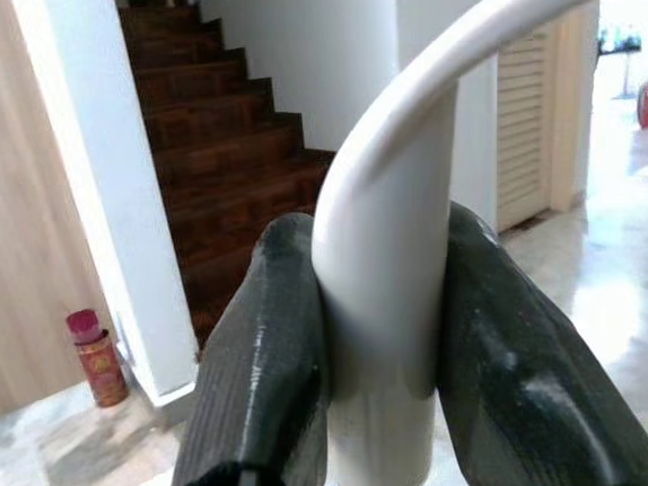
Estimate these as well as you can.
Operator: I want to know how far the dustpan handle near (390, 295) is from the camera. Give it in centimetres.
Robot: ~6.7 cm.
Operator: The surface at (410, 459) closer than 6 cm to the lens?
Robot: No.
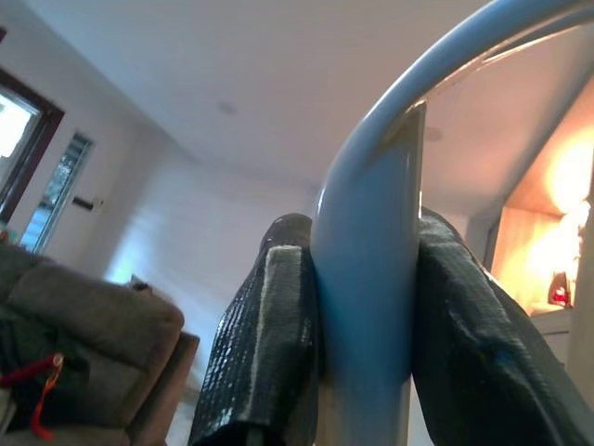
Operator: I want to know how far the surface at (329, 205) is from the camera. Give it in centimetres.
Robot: ~6.9 cm.
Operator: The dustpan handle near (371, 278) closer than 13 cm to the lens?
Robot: Yes.
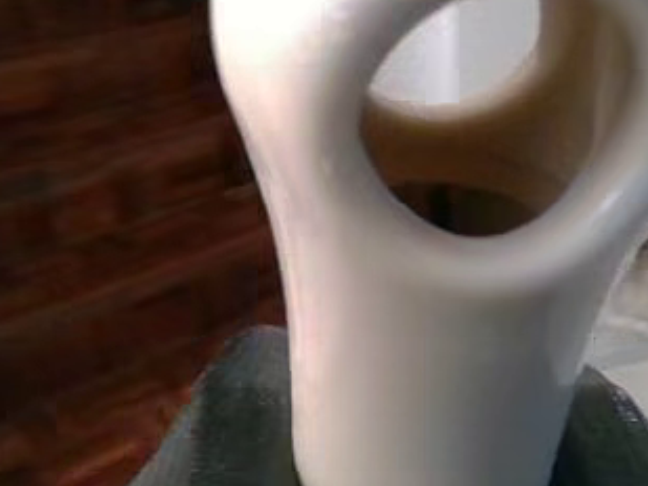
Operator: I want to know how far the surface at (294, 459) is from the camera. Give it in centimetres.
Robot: ~6.7 cm.
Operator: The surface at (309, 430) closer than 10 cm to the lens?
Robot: Yes.
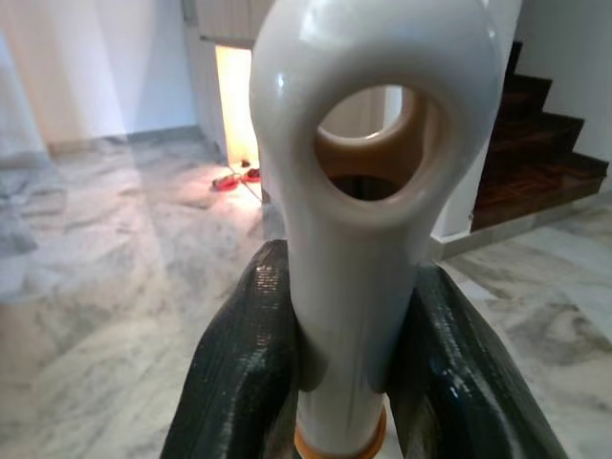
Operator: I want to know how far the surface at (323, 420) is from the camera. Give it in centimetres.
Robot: ~8.3 cm.
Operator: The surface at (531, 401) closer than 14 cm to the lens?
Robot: Yes.
